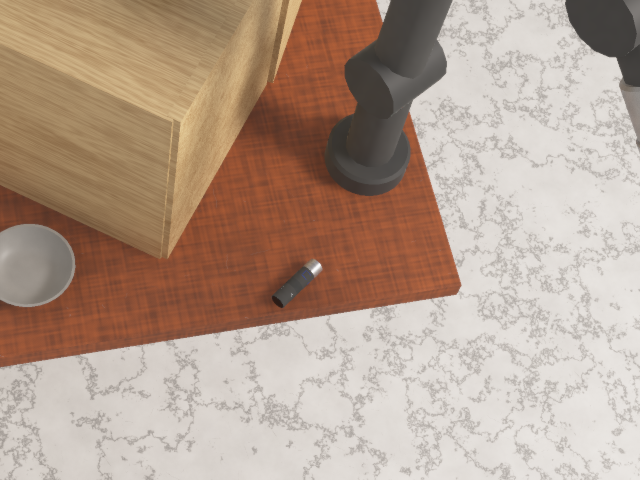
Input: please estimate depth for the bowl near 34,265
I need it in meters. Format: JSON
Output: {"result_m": 1.52}
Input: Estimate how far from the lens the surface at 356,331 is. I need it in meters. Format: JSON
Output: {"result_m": 2.45}
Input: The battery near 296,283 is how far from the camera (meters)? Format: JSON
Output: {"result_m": 1.54}
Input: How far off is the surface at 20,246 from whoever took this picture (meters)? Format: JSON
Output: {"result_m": 1.53}
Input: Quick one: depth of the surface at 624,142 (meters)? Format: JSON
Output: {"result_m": 2.71}
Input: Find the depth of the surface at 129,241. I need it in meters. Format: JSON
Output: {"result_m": 1.55}
